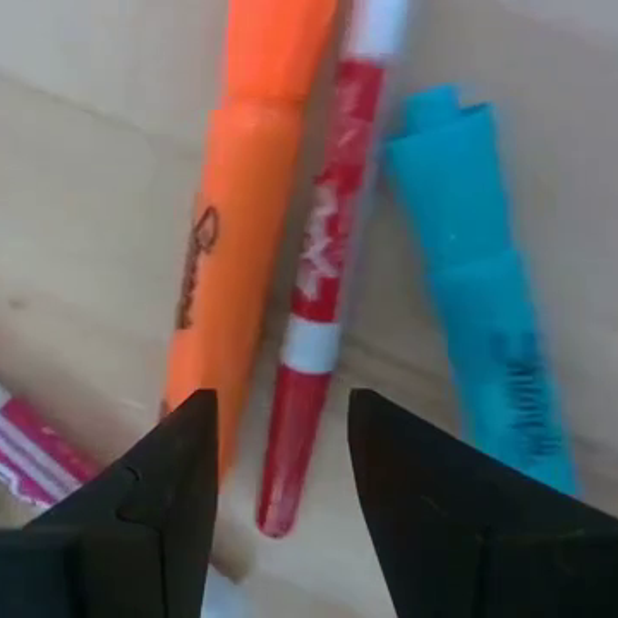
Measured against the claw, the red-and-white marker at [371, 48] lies right.
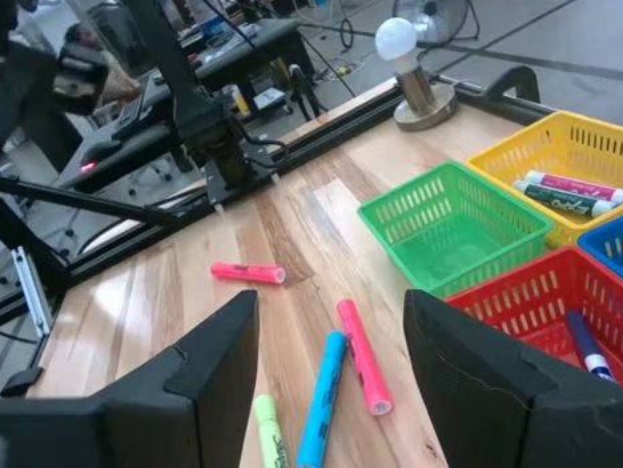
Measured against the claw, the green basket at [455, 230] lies right.
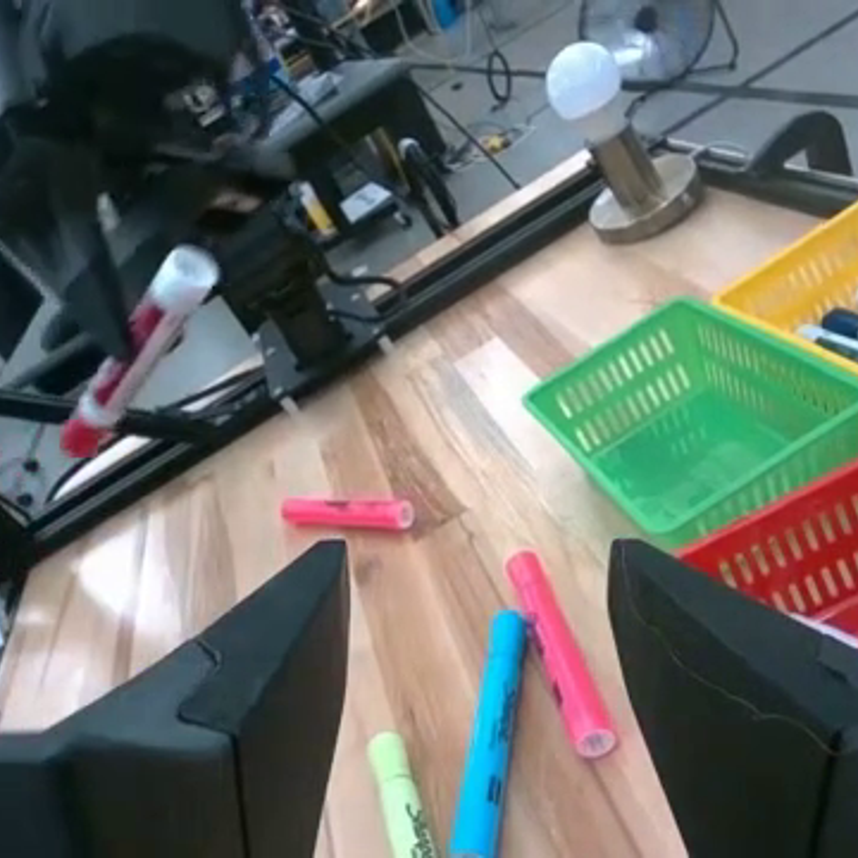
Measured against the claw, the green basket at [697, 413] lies right.
